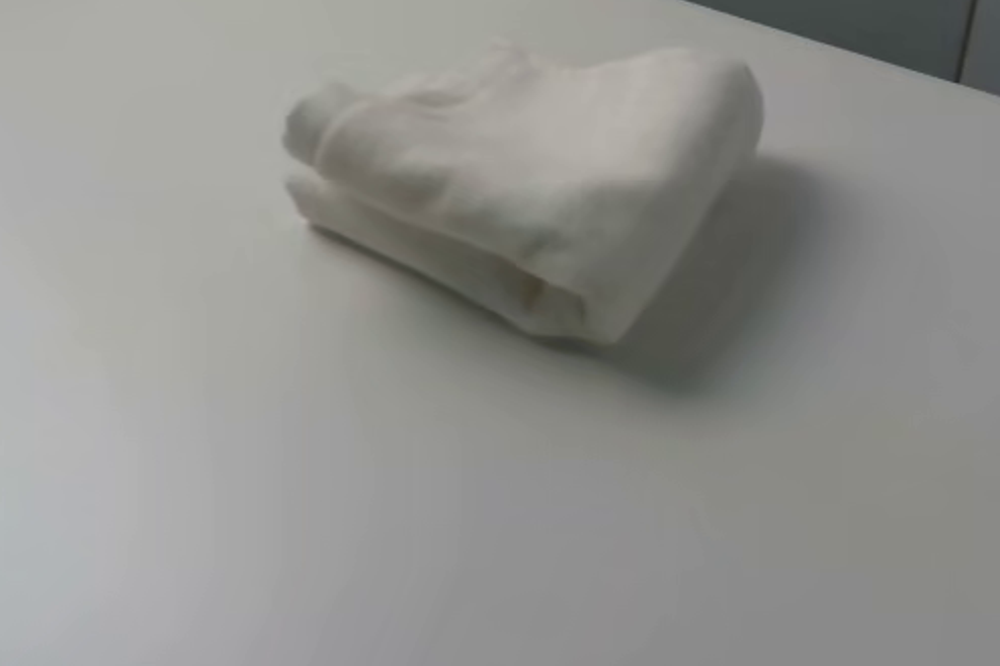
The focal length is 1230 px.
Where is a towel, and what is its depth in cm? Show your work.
Location: (539, 185)
Edges: (289, 192), (714, 197)
Size in pixels = √((714 − 289)² + (197 − 192)²) = 425 px
Real size ≈ 19.3 cm
Distance from the camera = focal length × real size ÷ size in pixels = 1230 × 19.3 ÷ 425 = 55.9 cm
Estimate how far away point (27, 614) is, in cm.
44.1
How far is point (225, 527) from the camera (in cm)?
46.5
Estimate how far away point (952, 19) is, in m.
0.732
